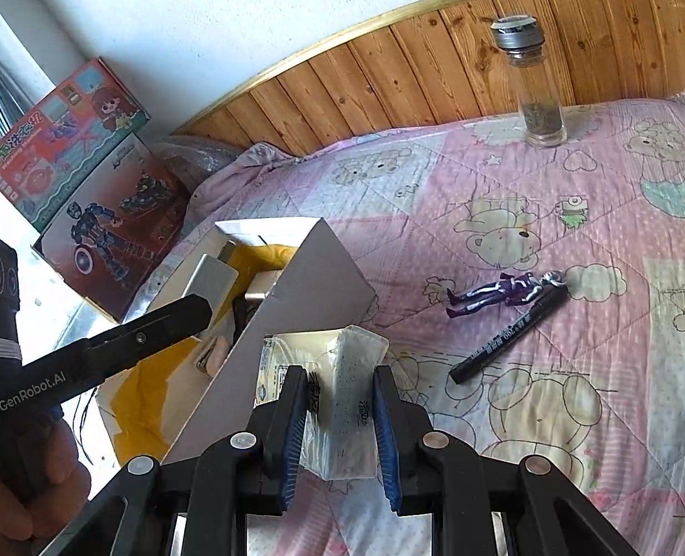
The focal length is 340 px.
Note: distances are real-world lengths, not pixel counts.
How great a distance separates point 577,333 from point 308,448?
0.247m

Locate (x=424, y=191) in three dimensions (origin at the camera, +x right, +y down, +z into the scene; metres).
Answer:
(0.117, -0.124, 0.467)

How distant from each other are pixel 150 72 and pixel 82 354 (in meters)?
0.940

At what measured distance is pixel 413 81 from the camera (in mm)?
537

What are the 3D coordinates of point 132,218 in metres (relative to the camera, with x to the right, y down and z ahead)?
(-0.577, -0.168, 0.806)

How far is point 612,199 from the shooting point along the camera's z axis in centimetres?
29.2

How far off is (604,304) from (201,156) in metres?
0.899

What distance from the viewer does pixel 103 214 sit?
736 millimetres

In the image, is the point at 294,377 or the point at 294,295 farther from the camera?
the point at 294,295

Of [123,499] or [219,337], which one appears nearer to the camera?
[123,499]

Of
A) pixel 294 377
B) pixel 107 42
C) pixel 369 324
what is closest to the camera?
pixel 294 377

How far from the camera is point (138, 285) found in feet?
2.668

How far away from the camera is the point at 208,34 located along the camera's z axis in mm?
567

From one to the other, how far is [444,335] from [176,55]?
84.7 cm

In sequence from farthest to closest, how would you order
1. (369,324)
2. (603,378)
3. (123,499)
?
(369,324), (603,378), (123,499)

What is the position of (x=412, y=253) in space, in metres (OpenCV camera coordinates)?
(0.083, -0.029, 0.400)

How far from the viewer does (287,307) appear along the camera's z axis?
0.957 ft

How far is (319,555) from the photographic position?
0.218 m

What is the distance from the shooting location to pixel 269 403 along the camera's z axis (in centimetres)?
9.8

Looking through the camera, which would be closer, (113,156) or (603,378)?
(603,378)

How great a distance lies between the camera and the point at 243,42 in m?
0.573

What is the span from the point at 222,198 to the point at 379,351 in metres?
0.804

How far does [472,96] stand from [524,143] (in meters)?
0.156
